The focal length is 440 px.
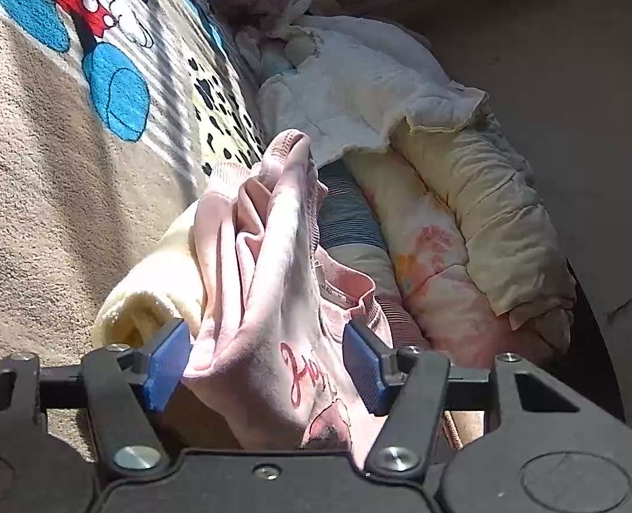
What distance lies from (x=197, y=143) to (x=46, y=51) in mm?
197

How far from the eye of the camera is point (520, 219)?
607 mm

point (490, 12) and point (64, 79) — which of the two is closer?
point (64, 79)

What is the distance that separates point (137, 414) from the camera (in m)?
0.07

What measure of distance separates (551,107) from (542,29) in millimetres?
379

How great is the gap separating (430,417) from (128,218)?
0.22 metres

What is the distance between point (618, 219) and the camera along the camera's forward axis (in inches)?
43.77

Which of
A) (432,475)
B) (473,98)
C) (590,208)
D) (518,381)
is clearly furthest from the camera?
(590,208)

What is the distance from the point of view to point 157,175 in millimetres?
302

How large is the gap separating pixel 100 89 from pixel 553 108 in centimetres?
144.9

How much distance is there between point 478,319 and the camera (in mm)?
581

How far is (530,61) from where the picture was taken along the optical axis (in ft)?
4.42

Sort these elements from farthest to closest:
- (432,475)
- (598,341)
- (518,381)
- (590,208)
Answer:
1. (590,208)
2. (598,341)
3. (518,381)
4. (432,475)

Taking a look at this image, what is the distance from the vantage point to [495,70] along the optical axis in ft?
4.53

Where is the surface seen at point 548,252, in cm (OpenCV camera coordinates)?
(35.9, -0.2, 60.7)

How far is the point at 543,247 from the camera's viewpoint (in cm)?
59.9

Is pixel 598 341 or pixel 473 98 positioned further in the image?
pixel 598 341

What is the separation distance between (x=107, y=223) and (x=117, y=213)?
0.01 meters

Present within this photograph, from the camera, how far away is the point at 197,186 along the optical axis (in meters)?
0.36

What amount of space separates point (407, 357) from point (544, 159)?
1378 mm

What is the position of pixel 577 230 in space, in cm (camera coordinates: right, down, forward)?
(79.2, -6.3, 115.1)

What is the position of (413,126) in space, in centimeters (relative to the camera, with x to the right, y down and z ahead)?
(16.5, -21.2, 69.3)

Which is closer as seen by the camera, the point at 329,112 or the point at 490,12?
the point at 329,112
